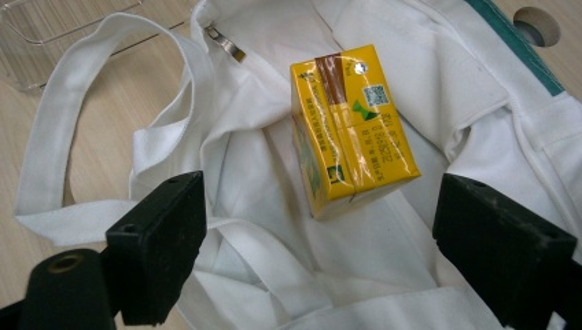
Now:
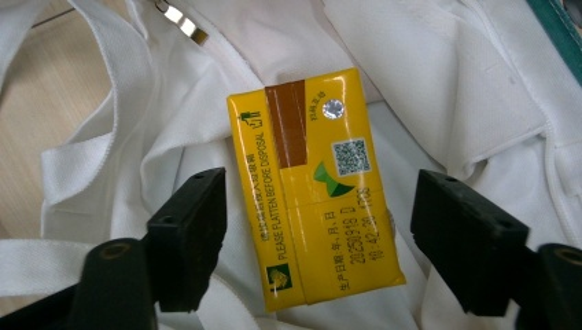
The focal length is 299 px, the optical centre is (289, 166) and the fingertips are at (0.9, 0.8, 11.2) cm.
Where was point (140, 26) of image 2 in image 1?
[203, 44]
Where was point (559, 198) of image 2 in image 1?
[530, 153]
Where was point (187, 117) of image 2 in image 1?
[236, 110]
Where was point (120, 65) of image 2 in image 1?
[195, 67]
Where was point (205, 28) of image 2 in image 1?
[243, 49]
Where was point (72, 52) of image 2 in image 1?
[135, 75]
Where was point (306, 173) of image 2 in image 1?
[347, 107]
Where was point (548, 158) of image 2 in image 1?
[516, 124]
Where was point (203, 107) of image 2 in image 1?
[247, 104]
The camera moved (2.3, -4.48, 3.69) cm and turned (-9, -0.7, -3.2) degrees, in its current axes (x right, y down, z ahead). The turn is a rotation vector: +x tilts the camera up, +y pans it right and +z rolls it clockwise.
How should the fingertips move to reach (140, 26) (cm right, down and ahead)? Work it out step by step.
Match in image 1: (203, 44)
Lens distortion: small
With the camera's turn undone = (203, 44) rotated by (9, 0.7, 3.2) degrees = (209, -20)
Shift in x = 209 − 140 = 69 px
Pixels from centre = 209 − 289 = -80 px
Depth = (focal length × move right − pixels from centre × move ahead) ÷ shift = (299 × 2.3 − (-80) × 3.69) ÷ 69 = (687.7 − (-295.2)) ÷ 69 = 982.9 ÷ 69 = 14.2 cm
Right of the camera = (x − centre x) × depth ÷ focal length = (140 − 289) × 14.2 ÷ 299 = -7.1 cm
Down from the camera = (y − centre y) × depth ÷ focal length = (26 − 166) × 14.2 ÷ 299 = -6.6 cm
Offset = (right, down, depth) − fingertips = (-7.1, -6.6, 14.2) − (0.9, 0.8, 11.2) = (-8.0, -7.4, 3.0) cm
Would closing now pinch that exact spot? no
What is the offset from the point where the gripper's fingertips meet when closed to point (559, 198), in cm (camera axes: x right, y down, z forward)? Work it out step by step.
Match in image 1: (530, 153)
Lens distortion: small
With the camera's turn undone = (530, 153) rotated by (9, 0.7, 3.2) degrees = (542, 119)
Shift in y = 119 − 198 = -79 px
Pixels from centre = 119 − 166 = -47 px
Depth = (focal length × move down − pixels from centre × move ahead) ÷ shift = (299 × (-4.48) − (-47) × 3.69) ÷ (-79) = (-1339.52 − (-173.43)) ÷ (-79) = -1166.09 ÷ (-79) = 14.8 cm
Right of the camera = (x − centre x) × depth ÷ focal length = (559 − 289) × 14.8 ÷ 299 = 13.4 cm
Down from the camera = (y − centre y) × depth ÷ focal length = (198 − 166) × 14.8 ÷ 299 = 1.6 cm
Offset = (right, down, depth) − fingertips = (13.4, 1.6, 14.8) − (0.9, 0.8, 11.2) = (12.5, 0.8, 3.6) cm
Would closing now pinch that exact spot? no
